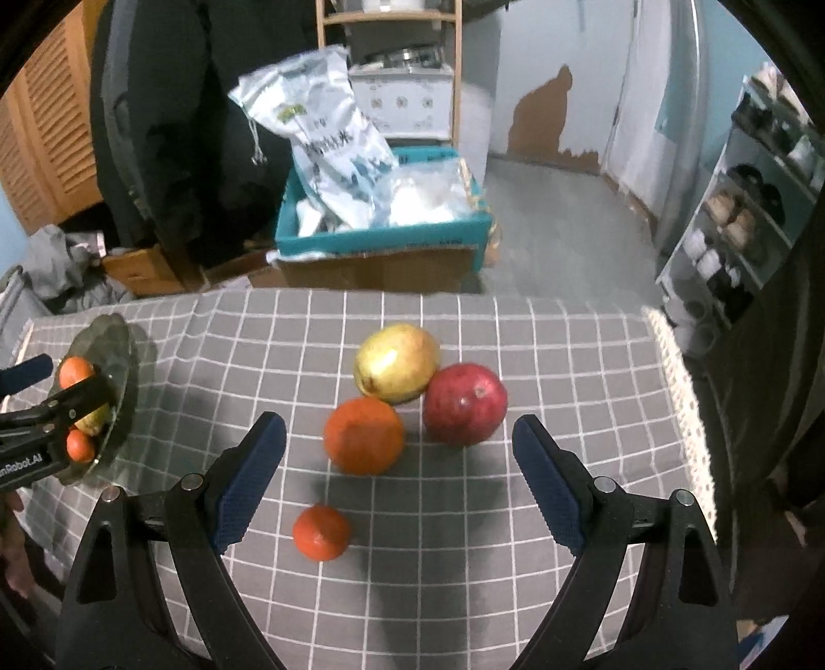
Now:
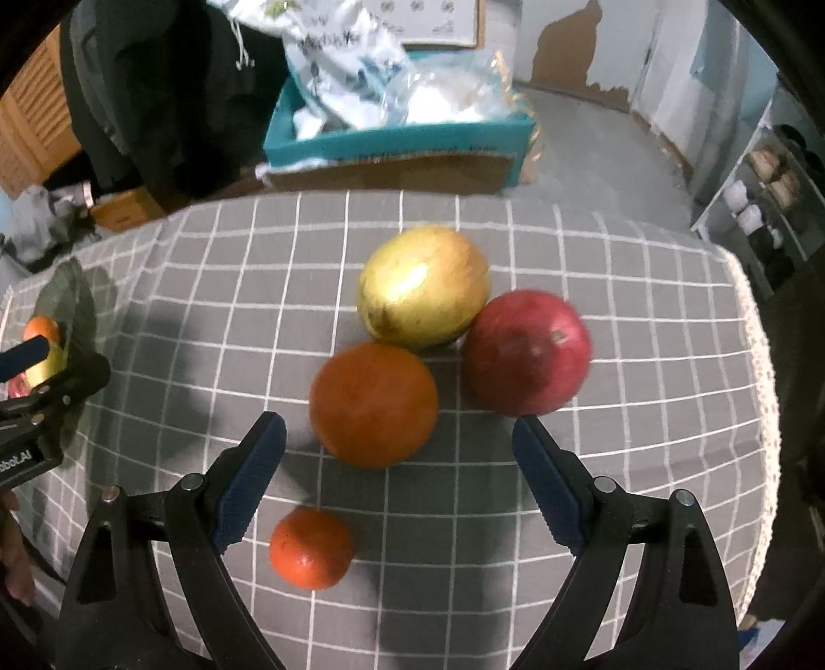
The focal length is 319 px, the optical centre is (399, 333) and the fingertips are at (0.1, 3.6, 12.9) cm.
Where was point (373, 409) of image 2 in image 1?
[363, 439]
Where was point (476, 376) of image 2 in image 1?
[429, 420]
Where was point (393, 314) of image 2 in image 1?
[376, 380]
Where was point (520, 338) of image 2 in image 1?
[453, 395]
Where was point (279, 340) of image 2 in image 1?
[298, 396]
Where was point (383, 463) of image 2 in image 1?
[371, 474]
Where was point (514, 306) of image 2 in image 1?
[451, 374]
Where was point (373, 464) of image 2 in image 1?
[364, 474]
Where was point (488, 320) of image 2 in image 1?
[436, 384]
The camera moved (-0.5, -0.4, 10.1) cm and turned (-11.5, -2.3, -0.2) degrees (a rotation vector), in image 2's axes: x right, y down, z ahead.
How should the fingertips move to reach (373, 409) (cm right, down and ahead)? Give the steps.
Match in image 1: (363, 439)
Lens distortion: too large to triangulate
Estimated depth ≈ 13.6 cm
Right of the camera = (x − centre x) × depth / focal length = (373 − 399) × 13.6 / 319 = -1.1 cm
Down from the camera = (y − centre y) × depth / focal length = (409 − 333) × 13.6 / 319 = 3.2 cm
Offset = (right, down, depth) − fingertips = (-1.1, 3.2, 13.6) − (0.1, 3.6, 12.9) = (-1.2, -0.4, 0.7) cm
Between the fingers? maybe
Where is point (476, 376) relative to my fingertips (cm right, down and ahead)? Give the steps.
Match in image 1: (429, 420)
Lens distortion: small
With the camera's turn undone = (429, 420) rotated by (11.5, 2.3, 0.2) degrees = (441, 354)
Shift in x = 441 − 476 = -35 px
Pixels from centre = 441 − 399 = 42 px
Depth = (focal length × move right − pixels from centre × move ahead) / shift = (319 × (-0.5) − 42 × 10.1) / (-35) = (-159.5 − 424.2) / (-35) = -583.7 / (-35) = 16.7 cm
Right of the camera ≈ 4.2 cm
Down from the camera ≈ 2.3 cm
Offset = (right, down, depth) − fingertips = (4.2, 2.3, 16.7) − (0.1, 3.6, 12.9) = (4.1, -1.3, 3.8) cm
Between the fingers? no
